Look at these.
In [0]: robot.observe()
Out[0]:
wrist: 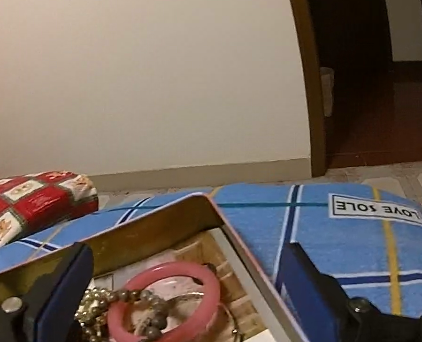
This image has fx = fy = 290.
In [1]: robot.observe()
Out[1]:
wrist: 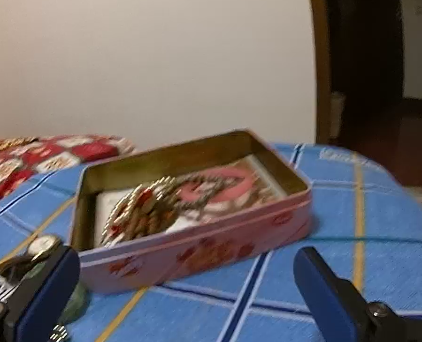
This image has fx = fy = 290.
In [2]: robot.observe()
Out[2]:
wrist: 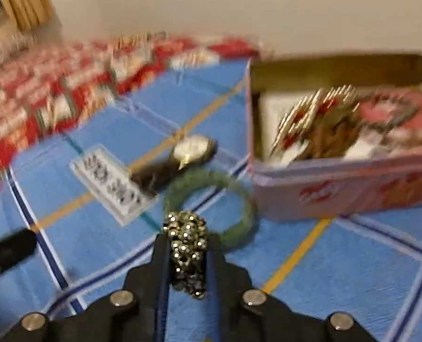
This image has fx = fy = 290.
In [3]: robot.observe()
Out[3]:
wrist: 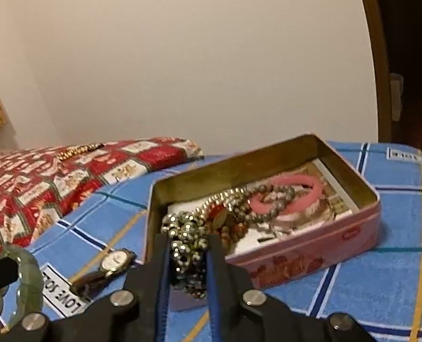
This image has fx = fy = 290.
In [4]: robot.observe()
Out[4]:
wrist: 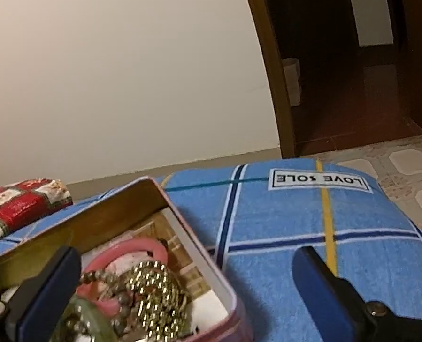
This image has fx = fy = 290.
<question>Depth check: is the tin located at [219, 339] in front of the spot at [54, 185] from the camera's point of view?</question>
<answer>yep</answer>
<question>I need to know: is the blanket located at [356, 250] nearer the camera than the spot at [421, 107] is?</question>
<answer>yep</answer>
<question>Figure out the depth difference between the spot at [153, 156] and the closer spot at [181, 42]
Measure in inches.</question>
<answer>Something like 12.4 inches.</answer>
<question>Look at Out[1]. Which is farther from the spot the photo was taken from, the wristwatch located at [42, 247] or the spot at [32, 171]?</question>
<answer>It would be the spot at [32, 171].</answer>
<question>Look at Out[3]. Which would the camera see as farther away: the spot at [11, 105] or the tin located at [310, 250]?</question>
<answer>The spot at [11, 105] is deeper.</answer>
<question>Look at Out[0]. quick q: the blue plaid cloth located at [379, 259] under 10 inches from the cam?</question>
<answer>yep</answer>
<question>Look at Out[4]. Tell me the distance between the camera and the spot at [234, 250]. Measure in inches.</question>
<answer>The camera is 8.2 inches from the spot at [234, 250].</answer>
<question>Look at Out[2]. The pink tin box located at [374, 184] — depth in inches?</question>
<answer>Its depth is about 6.2 inches.</answer>
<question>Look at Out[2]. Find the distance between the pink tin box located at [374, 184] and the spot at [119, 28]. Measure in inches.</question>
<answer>Close to 91.8 inches.</answer>
